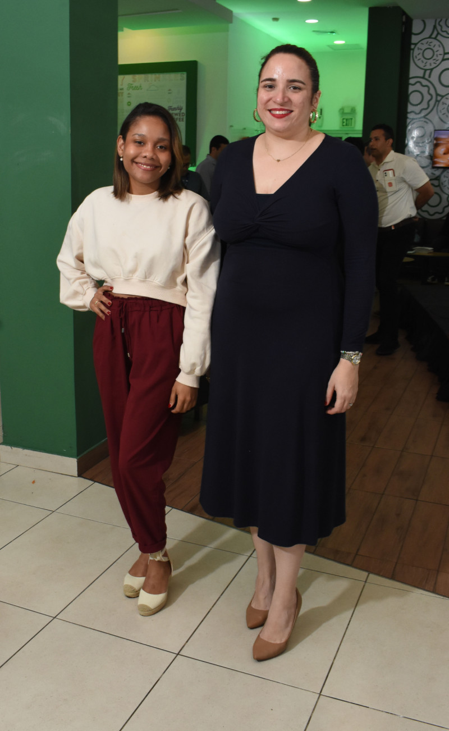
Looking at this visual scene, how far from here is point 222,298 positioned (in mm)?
1834

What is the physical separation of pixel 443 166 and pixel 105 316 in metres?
7.87

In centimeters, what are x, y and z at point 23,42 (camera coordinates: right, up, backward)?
(-84, 134, -279)

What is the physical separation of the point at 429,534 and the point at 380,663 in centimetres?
84

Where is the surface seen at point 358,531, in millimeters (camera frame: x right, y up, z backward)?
(544, -671, -2709)

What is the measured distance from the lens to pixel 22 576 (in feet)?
7.70

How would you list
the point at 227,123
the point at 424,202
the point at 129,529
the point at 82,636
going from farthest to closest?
the point at 227,123 > the point at 424,202 > the point at 129,529 > the point at 82,636

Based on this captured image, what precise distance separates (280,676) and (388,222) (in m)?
4.07

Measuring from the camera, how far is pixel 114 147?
10.2 ft

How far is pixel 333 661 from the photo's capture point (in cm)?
196

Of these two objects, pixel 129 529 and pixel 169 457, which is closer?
pixel 169 457

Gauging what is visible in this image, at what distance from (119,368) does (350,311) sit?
2.42ft

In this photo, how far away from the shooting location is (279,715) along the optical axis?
5.76ft

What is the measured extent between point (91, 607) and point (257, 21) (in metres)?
8.47

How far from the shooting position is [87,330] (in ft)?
10.1

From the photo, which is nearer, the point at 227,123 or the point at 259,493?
the point at 259,493

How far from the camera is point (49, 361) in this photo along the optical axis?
3.07 metres

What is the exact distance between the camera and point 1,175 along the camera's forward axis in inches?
116

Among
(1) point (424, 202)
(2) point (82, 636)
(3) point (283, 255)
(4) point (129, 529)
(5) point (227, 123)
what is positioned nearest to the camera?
(3) point (283, 255)

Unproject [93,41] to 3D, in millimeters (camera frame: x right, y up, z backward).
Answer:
(-564, 1395, -2881)

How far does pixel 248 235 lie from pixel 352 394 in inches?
19.6

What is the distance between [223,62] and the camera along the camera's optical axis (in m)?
8.38

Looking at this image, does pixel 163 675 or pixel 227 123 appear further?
pixel 227 123
